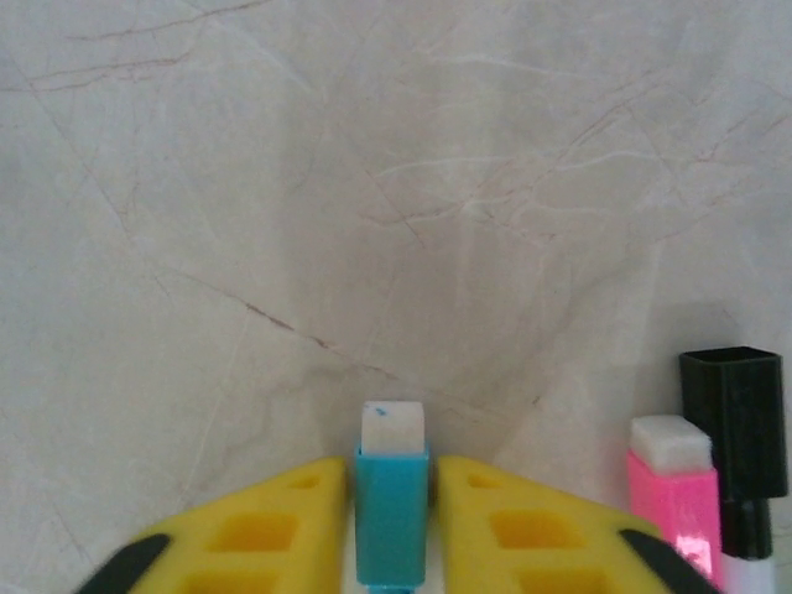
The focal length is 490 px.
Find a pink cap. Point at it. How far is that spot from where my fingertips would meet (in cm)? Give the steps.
Where the fingertips would meet: at (393, 482), depth ≈ 9.3 cm
Pink cap: at (676, 495), depth ≈ 7.9 cm
Forward = object depth − fingertip depth = 7.9 − 9.3 = -1.4 cm
Right of the fingertips ≈ 4.7 cm
Down from the fingertips ≈ -0.3 cm
Distance = √(forward² + right² + down²) = √((-1.4)² + 4.7² + (-0.3)²) = 4.9 cm
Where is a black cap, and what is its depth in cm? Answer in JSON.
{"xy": [733, 415], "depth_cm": 8.0}
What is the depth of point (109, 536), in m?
0.10
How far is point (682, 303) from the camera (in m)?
0.09
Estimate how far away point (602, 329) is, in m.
0.09
